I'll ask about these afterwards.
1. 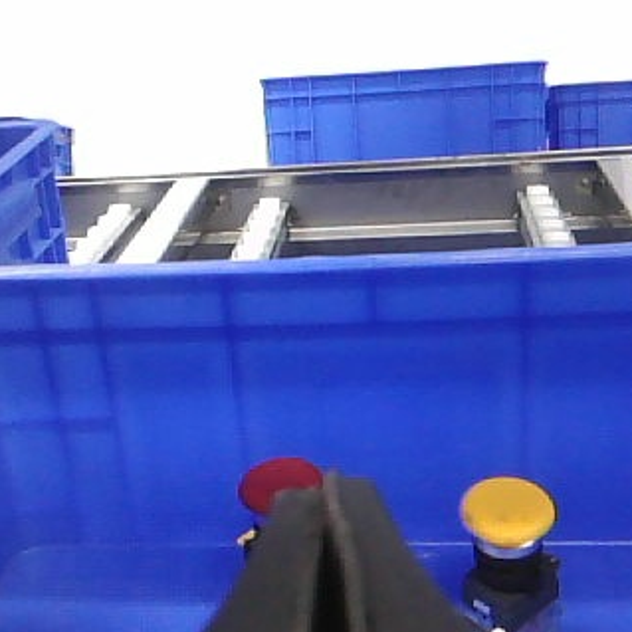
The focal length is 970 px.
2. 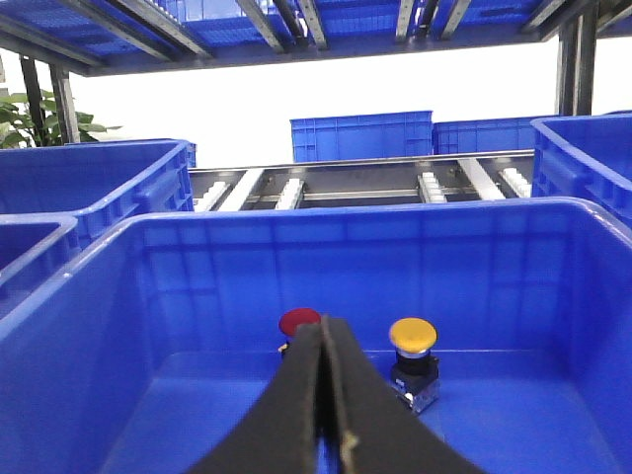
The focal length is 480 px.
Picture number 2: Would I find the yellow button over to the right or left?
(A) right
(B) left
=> (A)
